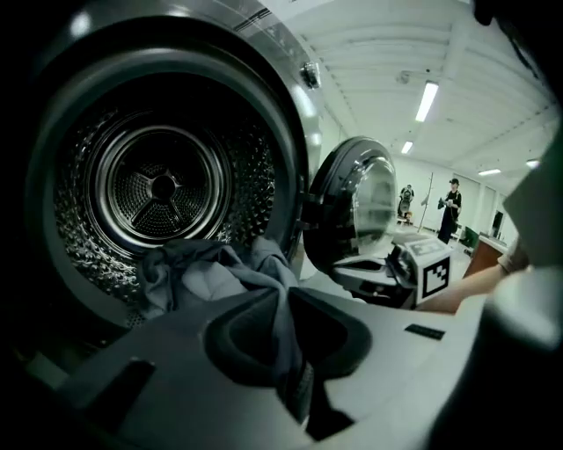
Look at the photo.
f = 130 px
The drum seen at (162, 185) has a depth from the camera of 0.39 metres.
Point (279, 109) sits 0.18 metres from the camera.
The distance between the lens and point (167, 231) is 0.45 metres.
